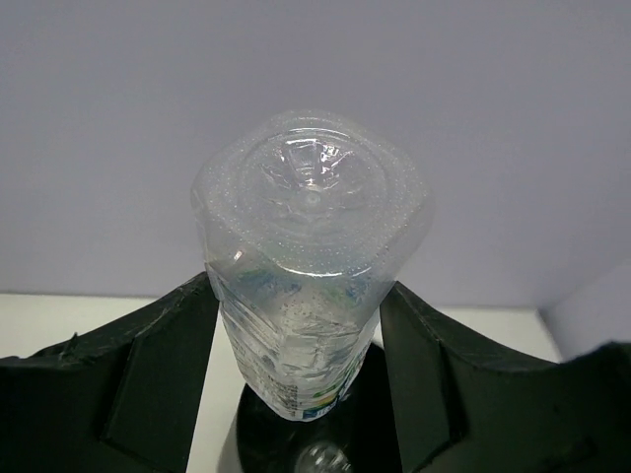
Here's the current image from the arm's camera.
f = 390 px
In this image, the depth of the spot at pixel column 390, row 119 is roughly 43 centimeters.
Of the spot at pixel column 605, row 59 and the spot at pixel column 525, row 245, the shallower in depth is the spot at pixel column 605, row 59.
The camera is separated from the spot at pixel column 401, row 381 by 11 centimeters.
